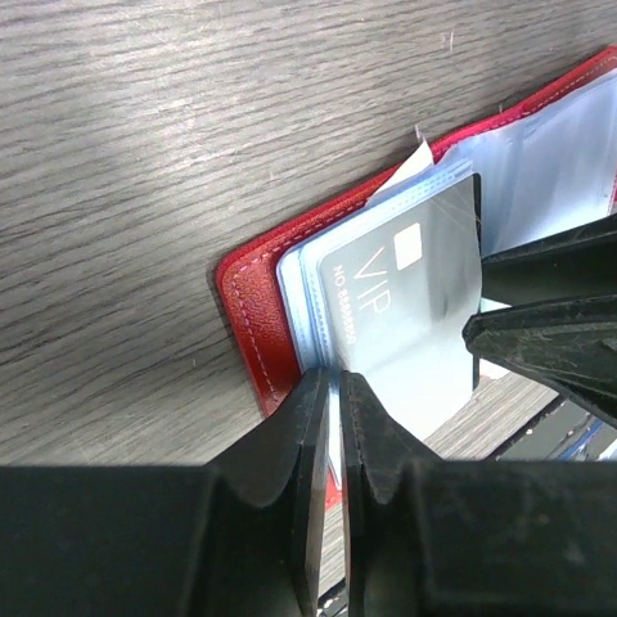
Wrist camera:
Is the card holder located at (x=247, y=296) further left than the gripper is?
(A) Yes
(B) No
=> A
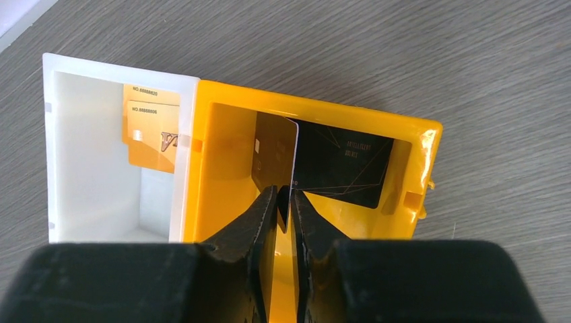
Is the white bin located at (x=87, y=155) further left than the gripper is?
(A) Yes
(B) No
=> A
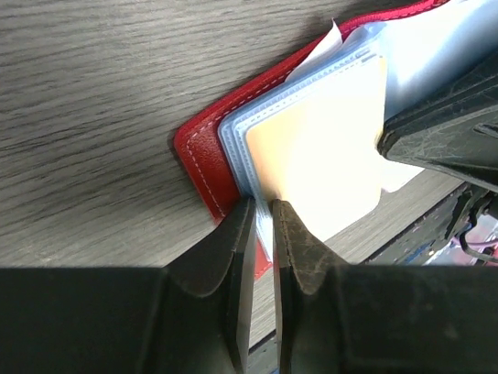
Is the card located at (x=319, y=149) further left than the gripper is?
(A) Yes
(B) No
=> B
